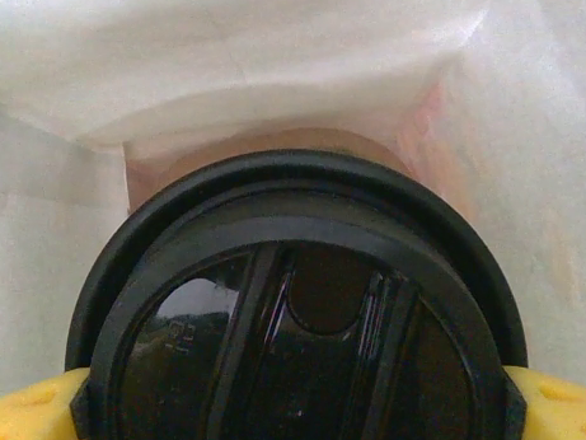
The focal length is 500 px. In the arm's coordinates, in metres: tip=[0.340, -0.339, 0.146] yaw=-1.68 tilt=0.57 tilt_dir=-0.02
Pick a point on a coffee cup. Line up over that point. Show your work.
Coffee cup: at (296, 328)
Going straight down, the gripper lands at: (298, 397)
Gap right in the image ≈ 0.000 m
Gap up in the image ≈ 0.014 m
Image right, in the arm's axes = (cos(yaw), sin(yaw)) = (cos(-1.68), sin(-1.68)) = (-0.109, -0.994)
Image up, in the arm's axes = (-sin(yaw), cos(yaw)) = (0.994, -0.109)
Move = gap right × image right + gap up × image up = 0.000 × (-0.109, -0.994) + 0.014 × (0.994, -0.109) = (0.014, -0.002) m
Goal = tip + move = (0.340, -0.339) + (0.014, -0.002) = (0.354, -0.341) m
Length of the move = √(0.014² + (-0.002)²) = 0.014 m
Lined up to begin with (within 0.02 m)? 0.014 < 0.02, so yes
